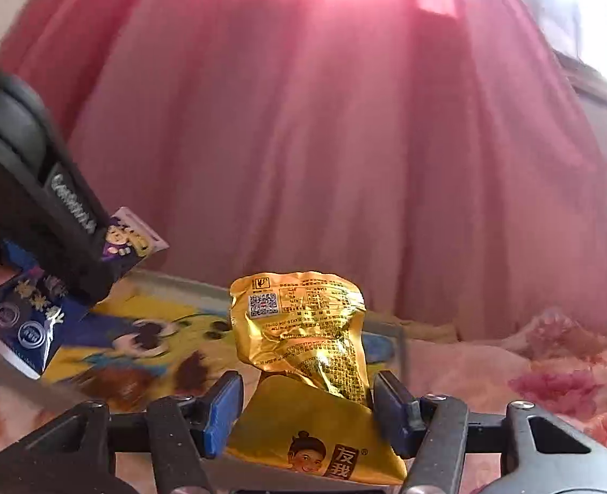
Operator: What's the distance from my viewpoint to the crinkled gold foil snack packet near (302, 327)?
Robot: 146 mm
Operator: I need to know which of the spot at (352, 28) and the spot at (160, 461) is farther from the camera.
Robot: The spot at (352, 28)
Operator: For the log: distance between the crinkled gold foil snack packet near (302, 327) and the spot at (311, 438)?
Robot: 44 mm
